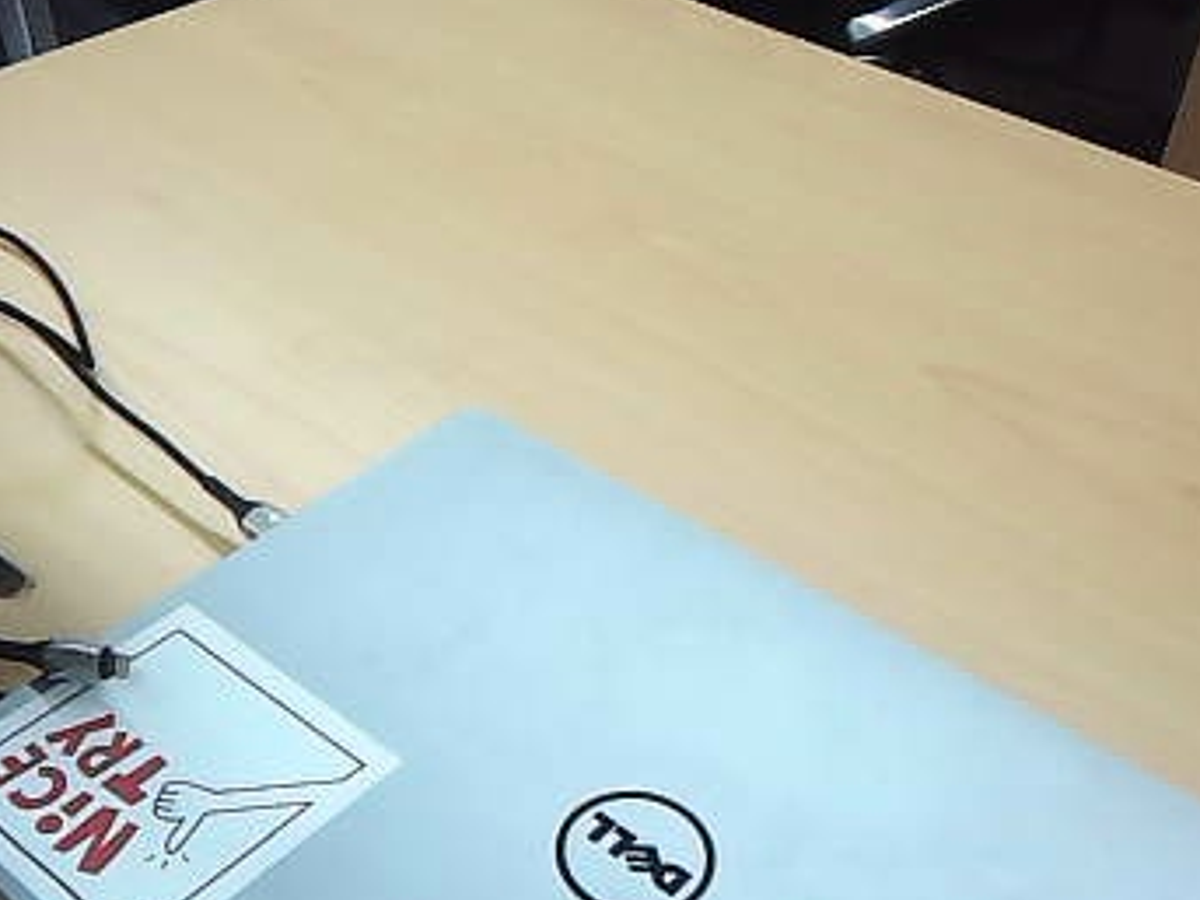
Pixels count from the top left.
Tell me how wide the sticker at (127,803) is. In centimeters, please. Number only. 9.1
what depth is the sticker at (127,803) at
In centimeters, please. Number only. 40.9
